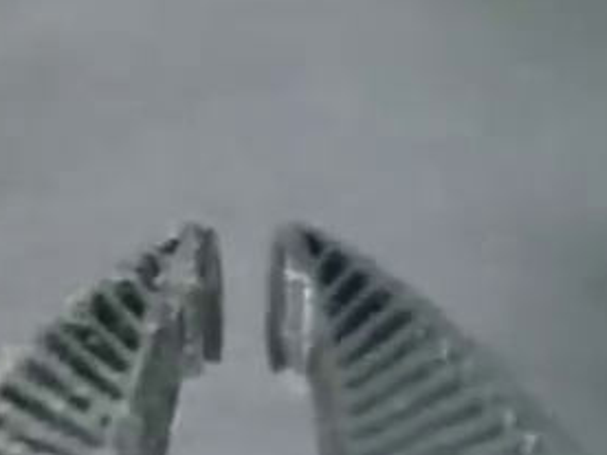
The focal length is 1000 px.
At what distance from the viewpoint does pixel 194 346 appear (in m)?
0.126

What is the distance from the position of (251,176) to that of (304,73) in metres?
0.023

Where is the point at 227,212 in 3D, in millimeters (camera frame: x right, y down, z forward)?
(-15, -3, 195)

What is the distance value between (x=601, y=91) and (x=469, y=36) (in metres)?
0.027

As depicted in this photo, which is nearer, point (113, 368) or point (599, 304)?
point (113, 368)

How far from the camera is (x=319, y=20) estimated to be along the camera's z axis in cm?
18.4

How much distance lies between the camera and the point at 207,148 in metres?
0.191

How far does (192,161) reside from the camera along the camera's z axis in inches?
7.56

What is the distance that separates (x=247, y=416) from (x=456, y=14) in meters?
0.090

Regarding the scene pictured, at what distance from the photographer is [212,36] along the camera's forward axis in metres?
0.185

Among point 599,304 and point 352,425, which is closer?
point 352,425

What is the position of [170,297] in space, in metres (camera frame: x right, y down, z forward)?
(-0.015, 0.008, 0.117)

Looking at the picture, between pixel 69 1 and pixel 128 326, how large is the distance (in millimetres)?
93

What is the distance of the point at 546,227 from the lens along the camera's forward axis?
19.4 centimetres

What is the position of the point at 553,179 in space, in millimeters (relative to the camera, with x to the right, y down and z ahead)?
(48, -9, 191)

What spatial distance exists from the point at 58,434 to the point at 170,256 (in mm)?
36

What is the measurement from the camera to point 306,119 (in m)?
0.189

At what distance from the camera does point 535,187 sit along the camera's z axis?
19.2cm

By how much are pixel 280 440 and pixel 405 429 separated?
115 mm

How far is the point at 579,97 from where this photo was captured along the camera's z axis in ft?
0.613

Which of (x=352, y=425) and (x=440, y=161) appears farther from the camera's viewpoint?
(x=440, y=161)
